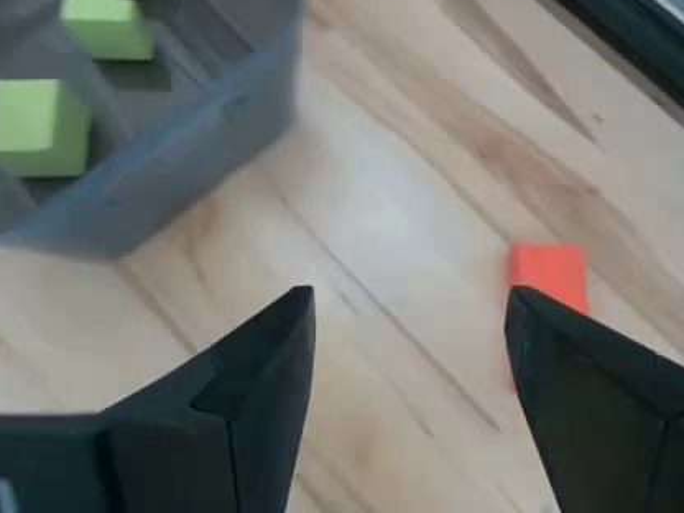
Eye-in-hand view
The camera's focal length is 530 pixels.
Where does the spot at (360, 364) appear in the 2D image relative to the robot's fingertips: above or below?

below

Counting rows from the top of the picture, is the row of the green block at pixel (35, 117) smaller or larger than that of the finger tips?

smaller

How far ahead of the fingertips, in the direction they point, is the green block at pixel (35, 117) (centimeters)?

about 11.2 centimeters

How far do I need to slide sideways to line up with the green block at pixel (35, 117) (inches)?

5.5 inches to the left

